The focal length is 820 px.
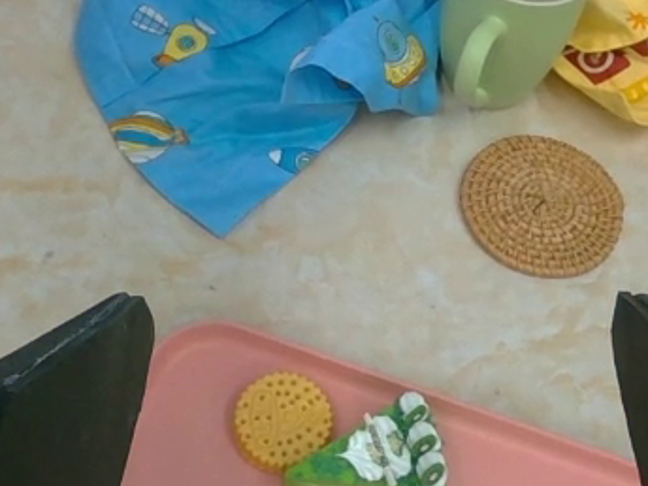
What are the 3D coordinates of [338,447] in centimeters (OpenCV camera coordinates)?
(0.7, 9.0, 36.4)

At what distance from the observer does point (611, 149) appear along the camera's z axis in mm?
505

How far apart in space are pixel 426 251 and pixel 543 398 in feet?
0.34

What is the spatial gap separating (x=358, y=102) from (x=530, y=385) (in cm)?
19.6

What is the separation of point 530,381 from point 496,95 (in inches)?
7.09

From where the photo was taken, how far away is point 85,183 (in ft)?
1.55

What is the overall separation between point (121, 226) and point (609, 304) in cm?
27.5

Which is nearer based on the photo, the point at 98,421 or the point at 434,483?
the point at 98,421

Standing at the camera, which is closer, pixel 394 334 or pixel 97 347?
pixel 97 347

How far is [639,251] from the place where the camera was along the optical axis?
0.47 m

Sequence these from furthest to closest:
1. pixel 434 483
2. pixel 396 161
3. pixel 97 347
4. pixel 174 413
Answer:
pixel 396 161
pixel 174 413
pixel 434 483
pixel 97 347

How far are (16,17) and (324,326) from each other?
294 millimetres

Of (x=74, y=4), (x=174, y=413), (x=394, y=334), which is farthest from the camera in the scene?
(x=74, y=4)

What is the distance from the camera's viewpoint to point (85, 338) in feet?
0.40

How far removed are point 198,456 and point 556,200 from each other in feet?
0.81

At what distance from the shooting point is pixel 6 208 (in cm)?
46.1

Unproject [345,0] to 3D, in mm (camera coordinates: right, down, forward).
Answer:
(14, -146, 485)

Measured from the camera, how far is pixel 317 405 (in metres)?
0.40

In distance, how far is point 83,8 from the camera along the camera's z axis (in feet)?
1.68

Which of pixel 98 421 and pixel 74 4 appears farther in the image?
pixel 74 4

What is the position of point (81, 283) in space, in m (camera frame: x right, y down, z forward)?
(-0.127, 0.021, 0.440)

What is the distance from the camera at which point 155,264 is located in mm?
448

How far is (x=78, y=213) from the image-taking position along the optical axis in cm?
46.2
